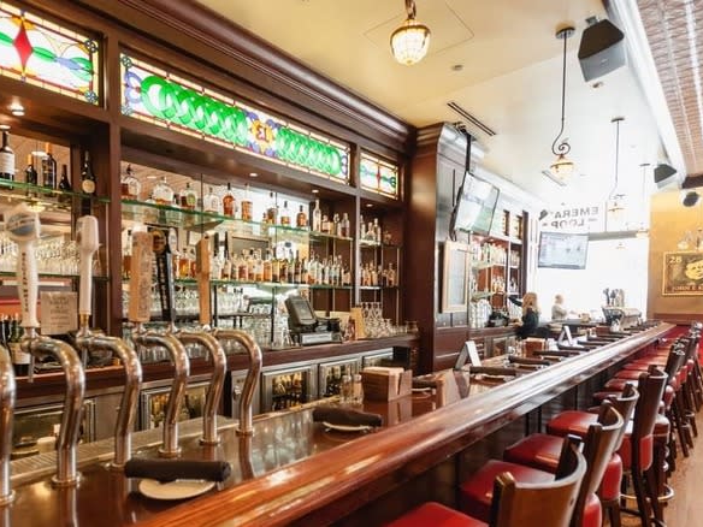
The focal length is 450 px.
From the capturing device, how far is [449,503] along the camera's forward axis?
75.4 inches

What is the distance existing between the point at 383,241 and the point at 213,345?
4104mm

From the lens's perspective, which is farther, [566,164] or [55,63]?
[566,164]

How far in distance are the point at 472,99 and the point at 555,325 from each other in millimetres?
3690

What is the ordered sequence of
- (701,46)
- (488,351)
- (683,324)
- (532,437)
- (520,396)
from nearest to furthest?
(520,396), (532,437), (701,46), (488,351), (683,324)

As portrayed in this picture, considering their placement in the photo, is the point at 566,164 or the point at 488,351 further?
the point at 488,351

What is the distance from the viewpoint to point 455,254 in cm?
552

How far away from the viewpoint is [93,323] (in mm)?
2528

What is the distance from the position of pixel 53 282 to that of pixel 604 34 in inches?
144

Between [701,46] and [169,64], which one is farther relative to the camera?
[701,46]

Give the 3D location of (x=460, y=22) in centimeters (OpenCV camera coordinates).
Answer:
(71, -160, 308)

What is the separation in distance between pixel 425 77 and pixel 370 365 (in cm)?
264

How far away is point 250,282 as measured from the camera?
12.1 feet

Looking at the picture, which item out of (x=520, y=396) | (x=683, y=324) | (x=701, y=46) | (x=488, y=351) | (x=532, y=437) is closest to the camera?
(x=520, y=396)

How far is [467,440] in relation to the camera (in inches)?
61.5

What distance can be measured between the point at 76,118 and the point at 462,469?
8.86 ft

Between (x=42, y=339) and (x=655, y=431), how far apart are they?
3238 mm

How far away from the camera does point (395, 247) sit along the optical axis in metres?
5.30

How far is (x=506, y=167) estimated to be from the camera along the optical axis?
694cm

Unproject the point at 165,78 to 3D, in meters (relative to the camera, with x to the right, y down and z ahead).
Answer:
(-1.22, -1.21, 2.89)

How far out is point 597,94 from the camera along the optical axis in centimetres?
439

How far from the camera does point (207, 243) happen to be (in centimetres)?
141

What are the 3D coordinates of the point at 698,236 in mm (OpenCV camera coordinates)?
(6660, -521, 9301)
